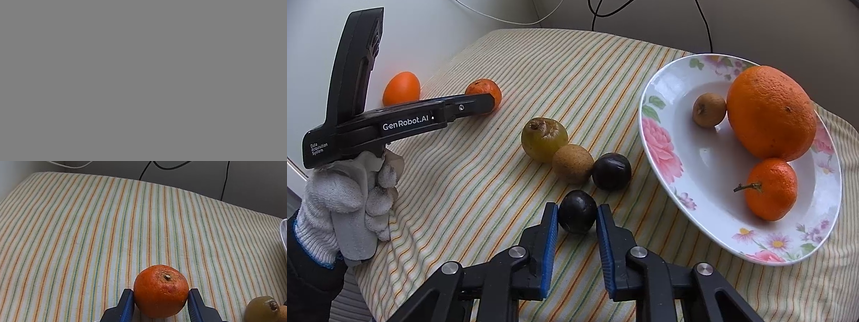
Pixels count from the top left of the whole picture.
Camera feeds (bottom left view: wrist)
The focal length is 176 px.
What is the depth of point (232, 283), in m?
0.167
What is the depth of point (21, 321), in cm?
9.2
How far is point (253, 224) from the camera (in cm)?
25.1
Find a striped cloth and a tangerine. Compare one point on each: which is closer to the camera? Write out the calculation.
Striped cloth: pixel (79, 235), depth ≈ 15.8 cm
Tangerine: pixel (160, 295), depth ≈ 10.6 cm
Compare the depths: 10.6 < 15.8
Closer to the camera: tangerine
